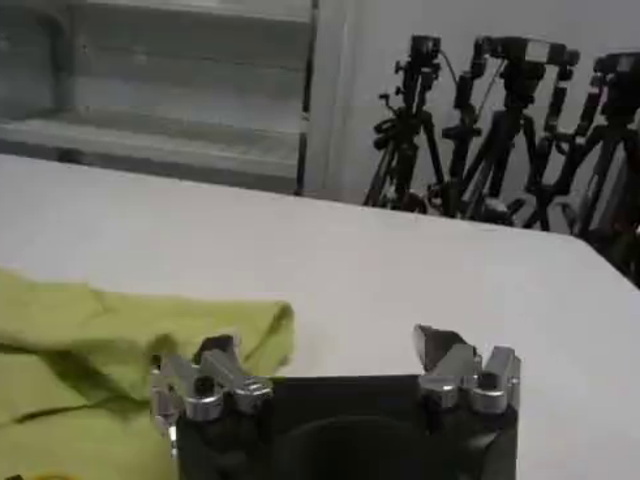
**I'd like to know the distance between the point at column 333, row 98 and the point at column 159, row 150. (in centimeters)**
57.4

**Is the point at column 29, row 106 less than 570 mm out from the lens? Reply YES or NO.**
NO.

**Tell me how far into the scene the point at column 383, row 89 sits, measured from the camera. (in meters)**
1.513

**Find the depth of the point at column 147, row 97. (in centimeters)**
147.7

